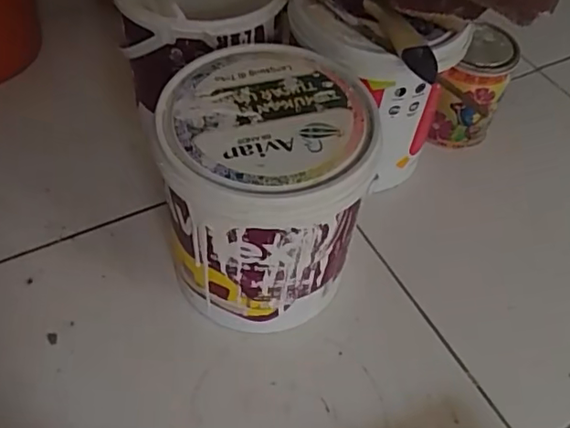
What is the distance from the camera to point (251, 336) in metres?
0.555

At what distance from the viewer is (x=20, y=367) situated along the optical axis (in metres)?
0.522

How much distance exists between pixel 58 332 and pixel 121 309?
0.061 metres

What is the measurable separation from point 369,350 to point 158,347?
0.201 m

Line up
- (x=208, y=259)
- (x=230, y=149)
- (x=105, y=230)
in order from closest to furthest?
(x=230, y=149) → (x=208, y=259) → (x=105, y=230)

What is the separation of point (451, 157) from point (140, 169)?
1.276 feet

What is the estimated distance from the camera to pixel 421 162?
0.729 metres

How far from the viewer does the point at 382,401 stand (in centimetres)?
53.0

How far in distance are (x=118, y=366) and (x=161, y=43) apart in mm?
307

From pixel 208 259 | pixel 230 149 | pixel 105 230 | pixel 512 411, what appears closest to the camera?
pixel 230 149

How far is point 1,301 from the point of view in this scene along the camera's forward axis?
56.3 centimetres

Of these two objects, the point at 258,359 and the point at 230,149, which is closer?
the point at 230,149

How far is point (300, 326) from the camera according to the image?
56.0cm

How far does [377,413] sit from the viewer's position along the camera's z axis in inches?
20.50

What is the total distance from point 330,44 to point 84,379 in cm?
38.1

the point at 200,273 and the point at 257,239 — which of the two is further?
the point at 200,273

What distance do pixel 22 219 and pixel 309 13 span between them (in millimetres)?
375

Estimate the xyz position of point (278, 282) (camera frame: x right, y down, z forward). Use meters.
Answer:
(-0.006, 0.057, 0.486)

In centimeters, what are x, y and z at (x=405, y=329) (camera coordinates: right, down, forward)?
(11.9, 11.5, 57.1)

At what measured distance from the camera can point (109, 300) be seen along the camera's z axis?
1.871ft

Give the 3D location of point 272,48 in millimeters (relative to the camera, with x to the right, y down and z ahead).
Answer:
(-11, -143, 499)

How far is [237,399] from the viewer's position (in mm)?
516

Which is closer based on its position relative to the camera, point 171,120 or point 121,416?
point 171,120
